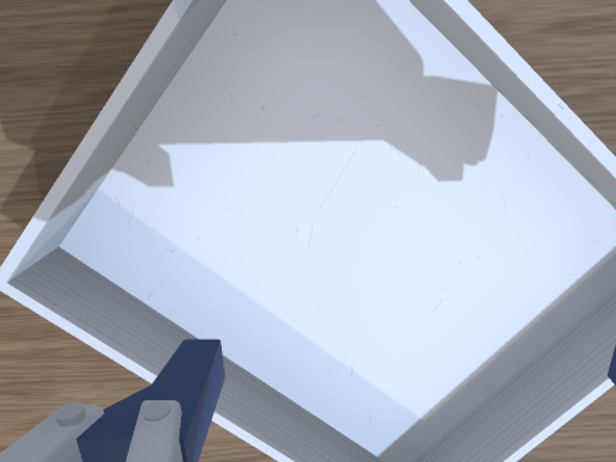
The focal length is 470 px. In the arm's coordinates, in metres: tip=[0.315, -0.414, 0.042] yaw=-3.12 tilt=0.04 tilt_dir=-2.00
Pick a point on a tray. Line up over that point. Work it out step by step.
Tray: pixel (355, 236)
Spot straight below the gripper: (381, 244)
Error right in the image ≈ -0.010 m
Error up in the image ≈ 0.003 m
Image right, in the arm's axes = (cos(yaw), sin(yaw)) = (cos(-3.12), sin(-3.12)) = (-1.000, -0.022)
Image up, in the arm's axes = (-sin(yaw), cos(yaw)) = (0.022, -1.000)
Move = error right × image right + error up × image up = -0.010 × (-1.000, -0.022) + 0.003 × (0.022, -1.000) = (0.010, -0.003) m
Goal = tip + move = (0.315, -0.414) + (0.010, -0.003) = (0.325, -0.417) m
Length of the move = √(0.010² + (-0.003)²) = 0.010 m
Lined up before the move (within 0.02 m)? 0.010 < 0.02, so yes
